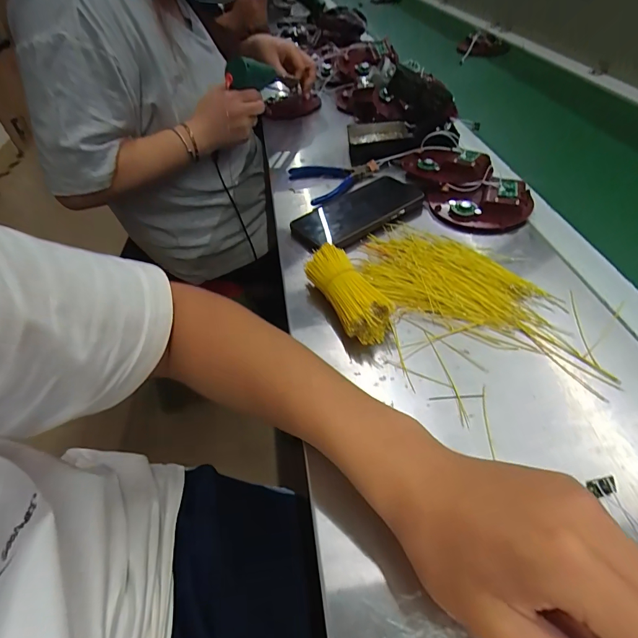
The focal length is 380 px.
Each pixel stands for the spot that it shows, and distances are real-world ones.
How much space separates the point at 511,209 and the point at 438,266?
0.452 ft

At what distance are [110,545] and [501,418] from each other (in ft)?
1.057

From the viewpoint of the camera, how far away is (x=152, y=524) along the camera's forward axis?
1.141 ft

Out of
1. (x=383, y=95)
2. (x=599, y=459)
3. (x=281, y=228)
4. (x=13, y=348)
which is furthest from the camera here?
(x=281, y=228)

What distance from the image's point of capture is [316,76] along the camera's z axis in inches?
29.93

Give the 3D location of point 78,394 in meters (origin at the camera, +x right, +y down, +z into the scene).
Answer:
(-0.152, 0.048, 0.242)

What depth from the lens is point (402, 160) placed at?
56.3 cm

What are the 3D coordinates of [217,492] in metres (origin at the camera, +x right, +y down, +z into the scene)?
(-0.102, 0.173, 0.384)

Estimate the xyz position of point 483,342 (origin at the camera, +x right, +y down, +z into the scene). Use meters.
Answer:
(0.146, 0.021, 0.343)

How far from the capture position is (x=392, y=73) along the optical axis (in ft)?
1.678

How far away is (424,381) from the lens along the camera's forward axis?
0.322m

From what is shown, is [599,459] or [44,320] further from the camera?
[599,459]

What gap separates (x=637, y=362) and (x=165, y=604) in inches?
17.07

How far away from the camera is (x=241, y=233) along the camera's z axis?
0.797 m

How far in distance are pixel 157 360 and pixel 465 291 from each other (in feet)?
0.930

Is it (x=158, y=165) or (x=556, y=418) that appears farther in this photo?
(x=158, y=165)

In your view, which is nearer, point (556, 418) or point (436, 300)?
point (556, 418)

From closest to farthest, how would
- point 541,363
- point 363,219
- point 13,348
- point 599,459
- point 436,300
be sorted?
point 13,348 < point 599,459 < point 541,363 < point 436,300 < point 363,219

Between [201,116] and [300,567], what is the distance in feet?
2.102

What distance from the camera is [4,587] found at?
0.210m

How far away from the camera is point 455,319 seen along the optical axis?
14.28 inches

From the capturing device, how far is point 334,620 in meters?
0.343

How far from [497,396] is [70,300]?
1.006 ft
